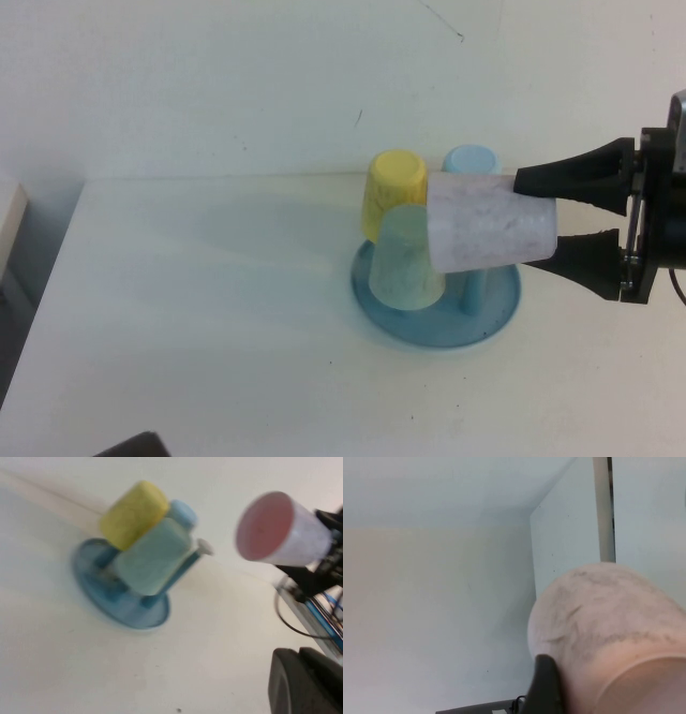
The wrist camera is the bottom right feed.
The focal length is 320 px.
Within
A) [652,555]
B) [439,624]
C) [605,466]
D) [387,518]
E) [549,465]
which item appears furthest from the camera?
[439,624]

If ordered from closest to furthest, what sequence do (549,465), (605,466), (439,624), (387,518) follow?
1. (605,466)
2. (549,465)
3. (387,518)
4. (439,624)

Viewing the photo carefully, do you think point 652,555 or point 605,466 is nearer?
point 652,555

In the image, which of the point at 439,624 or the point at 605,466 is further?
the point at 439,624

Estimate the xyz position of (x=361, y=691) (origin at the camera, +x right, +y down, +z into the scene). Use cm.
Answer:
(-55.8, 36.3, 121.2)

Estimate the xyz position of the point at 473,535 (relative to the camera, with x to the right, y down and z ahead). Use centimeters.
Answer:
(-15.8, -24.0, 131.3)

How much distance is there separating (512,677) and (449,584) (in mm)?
475

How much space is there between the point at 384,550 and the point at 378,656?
0.403 metres

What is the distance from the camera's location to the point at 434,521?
1205 mm

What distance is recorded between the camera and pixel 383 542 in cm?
122.0

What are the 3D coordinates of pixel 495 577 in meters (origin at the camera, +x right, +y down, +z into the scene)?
(-0.070, -0.071, 1.347)

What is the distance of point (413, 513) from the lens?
1.080m

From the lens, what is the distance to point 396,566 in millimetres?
1233

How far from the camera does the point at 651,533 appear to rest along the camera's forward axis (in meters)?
0.510

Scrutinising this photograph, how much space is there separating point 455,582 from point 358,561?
1.175ft

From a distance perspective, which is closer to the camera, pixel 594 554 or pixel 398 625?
pixel 594 554

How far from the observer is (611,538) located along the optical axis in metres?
0.701

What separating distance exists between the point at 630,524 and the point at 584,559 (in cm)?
21.6

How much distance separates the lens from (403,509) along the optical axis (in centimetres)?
103.2

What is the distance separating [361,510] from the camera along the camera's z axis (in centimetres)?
101.4

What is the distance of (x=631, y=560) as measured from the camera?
57.2 centimetres

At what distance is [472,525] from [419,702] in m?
0.735

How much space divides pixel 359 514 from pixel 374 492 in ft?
0.624
